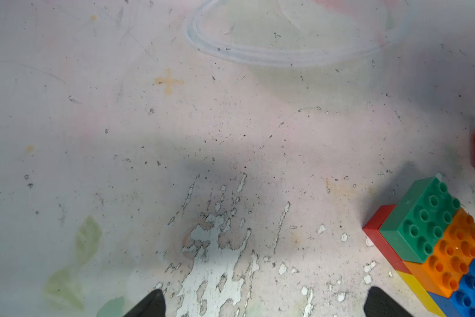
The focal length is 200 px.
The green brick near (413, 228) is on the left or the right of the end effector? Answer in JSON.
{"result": "right"}
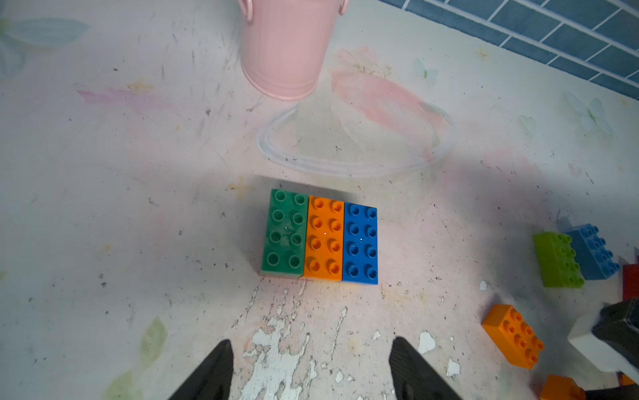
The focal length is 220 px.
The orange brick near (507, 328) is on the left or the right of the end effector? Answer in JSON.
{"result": "right"}
